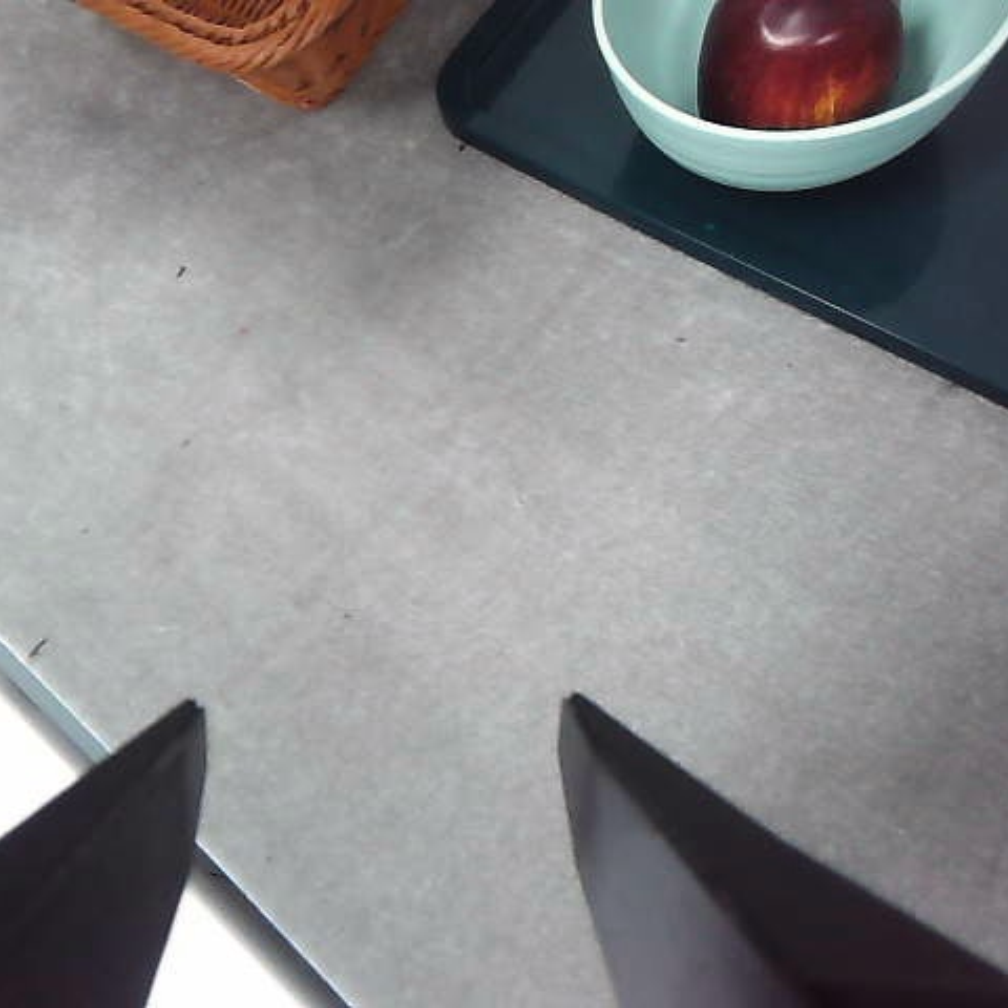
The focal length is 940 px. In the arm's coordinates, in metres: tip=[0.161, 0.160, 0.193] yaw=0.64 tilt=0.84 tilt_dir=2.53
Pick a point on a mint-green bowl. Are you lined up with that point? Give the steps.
Mint-green bowl: at (647, 36)
Going straight down, the gripper lands at: (571, 838)
Error right in the image ~ 0.049 m
Error up in the image ~ 0.248 m
Image right, in the arm's axes = (cos(yaw), sin(yaw)) = (cos(0.64), sin(0.64)) = (0.802, 0.597)
Image up, in the arm's axes = (-sin(yaw), cos(yaw)) = (-0.597, 0.802)
Move = error right * image right + error up * image up = 0.049 * (0.802, 0.597) + 0.248 * (-0.597, 0.802) = (-0.109, 0.228) m
Goal = tip + move = (0.161, 0.160) + (-0.109, 0.228) = (0.052, 0.388) m
Length of the move = sqrt((-0.109)**2 + 0.228**2) = 0.253 m
Lined up (within 0.02 m)? 0.253 >= 0.02, so no
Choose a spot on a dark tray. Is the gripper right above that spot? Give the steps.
Dark tray: at (910, 253)
Going straight down, the gripper lands at: (571, 838)
Error right in the image ~ 0.119 m
Error up in the image ~ 0.172 m
Image right, in the arm's axes = (cos(yaw), sin(yaw)) = (cos(0.64), sin(0.64)) = (0.802, 0.597)
Image up, in the arm's axes = (-sin(yaw), cos(yaw)) = (-0.597, 0.802)
Move = error right * image right + error up * image up = 0.119 * (0.802, 0.597) + 0.172 * (-0.597, 0.802) = (-0.007, 0.209) m
Goal = tip + move = (0.161, 0.160) + (-0.007, 0.209) = (0.154, 0.369) m
Length of the move = sqrt((-0.007)**2 + 0.209**2) = 0.209 m
Lined up (within 0.02 m)? 0.209 >= 0.02, so no
